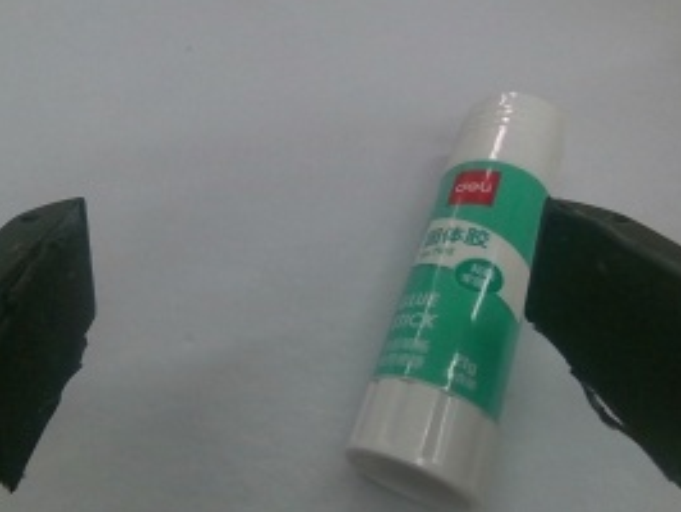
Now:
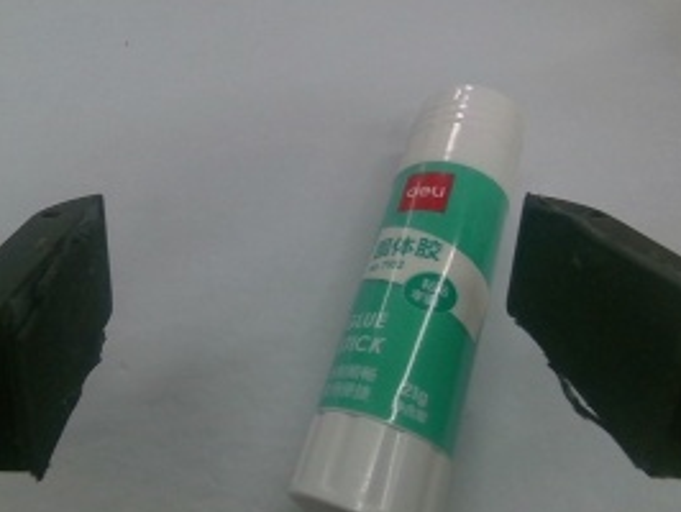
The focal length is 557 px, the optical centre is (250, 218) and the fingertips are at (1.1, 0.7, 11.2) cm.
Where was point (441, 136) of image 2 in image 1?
[488, 138]
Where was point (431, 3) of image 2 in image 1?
[474, 18]
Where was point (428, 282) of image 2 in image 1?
[477, 267]
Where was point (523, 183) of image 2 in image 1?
[562, 183]
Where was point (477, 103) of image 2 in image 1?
[521, 109]
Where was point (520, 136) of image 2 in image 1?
[562, 141]
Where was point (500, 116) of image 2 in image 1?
[543, 121]
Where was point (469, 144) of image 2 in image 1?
[514, 145]
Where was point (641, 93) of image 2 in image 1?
[676, 106]
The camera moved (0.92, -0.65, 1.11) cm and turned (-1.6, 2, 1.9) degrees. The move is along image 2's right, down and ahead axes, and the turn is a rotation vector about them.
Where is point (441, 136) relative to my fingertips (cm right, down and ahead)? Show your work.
Match in image 1: (488, 138)
Lens distortion: small, but the parallax is too slight for a reliable depth
Depth ≈ 12.2 cm
Right of the camera = (x - centre x) · depth / focal length = (441 - 250) · 12.2 / 557 = 4.2 cm
Down from the camera = (y - centre y) · depth / focal length = (136 - 218) · 12.2 / 557 = -1.8 cm
Offset = (right, down, depth) - fingertips = (4.2, -1.8, 12.2) - (1.1, 0.7, 11.2) = (3.1, -2.5, 1.0) cm
Between the fingers? no
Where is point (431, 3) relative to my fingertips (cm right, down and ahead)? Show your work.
Match in image 1: (474, 18)
Lens distortion: small
With the camera's turn undone = (474, 18) rotated by (1.6, -2, -1.9) degrees = (447, -4)
Disparity in x = 447 - 431 = 16 px
Pixels from centre = 447 - 250 = 197 px
Depth = (focal length · move right - pixels from centre · move ahead) / disparity = (557 · 0.92 - 197 · 1.11) / 16 = (512.44 - 218.67) / 16 = 293.77 / 16 = 18.4 cm
Right of the camera = (x - centre x) · depth / focal length = (431 - 250) · 18.4 / 557 = 6.0 cm
Down from the camera = (y - centre y) · depth / focal length = (3 - 218) · 18.4 / 557 = -7.1 cm
Offset = (right, down, depth) - fingertips = (6.0, -7.1, 18.4) - (1.1, 0.7, 11.2) = (4.9, -7.8, 7.2) cm
Between the fingers? no
